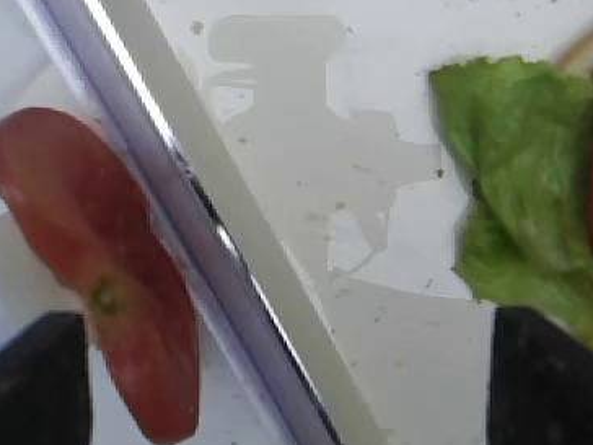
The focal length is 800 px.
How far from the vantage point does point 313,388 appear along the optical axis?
252 millimetres

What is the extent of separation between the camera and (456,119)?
22.2cm

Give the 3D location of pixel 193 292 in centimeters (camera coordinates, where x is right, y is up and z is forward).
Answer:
(-3.1, -2.1, 24.1)

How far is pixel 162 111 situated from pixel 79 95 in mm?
26

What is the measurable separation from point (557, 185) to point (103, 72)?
133 mm

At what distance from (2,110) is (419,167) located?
0.410ft

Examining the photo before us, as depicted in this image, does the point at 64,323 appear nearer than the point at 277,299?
Yes

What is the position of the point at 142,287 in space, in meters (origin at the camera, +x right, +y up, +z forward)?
(-0.038, -0.016, 0.197)

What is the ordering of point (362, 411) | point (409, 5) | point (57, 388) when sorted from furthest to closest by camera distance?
point (362, 411) > point (409, 5) > point (57, 388)

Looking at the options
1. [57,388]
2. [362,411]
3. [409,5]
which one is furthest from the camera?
[362,411]

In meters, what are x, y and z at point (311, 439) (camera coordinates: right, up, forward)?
(0.005, -0.069, 0.258)

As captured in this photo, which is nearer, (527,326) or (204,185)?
(527,326)

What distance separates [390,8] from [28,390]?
0.546ft

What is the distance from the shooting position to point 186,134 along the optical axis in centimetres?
23.4

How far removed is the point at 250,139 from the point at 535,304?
98 mm

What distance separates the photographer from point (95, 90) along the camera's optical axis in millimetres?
231

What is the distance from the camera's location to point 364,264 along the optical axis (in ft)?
0.803

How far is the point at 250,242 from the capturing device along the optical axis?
0.241 m

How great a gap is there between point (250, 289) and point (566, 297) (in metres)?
0.092

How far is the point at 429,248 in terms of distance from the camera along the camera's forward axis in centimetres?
24.4

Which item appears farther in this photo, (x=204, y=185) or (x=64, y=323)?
(x=204, y=185)

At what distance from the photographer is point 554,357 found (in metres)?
0.099

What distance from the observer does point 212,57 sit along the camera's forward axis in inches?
9.09
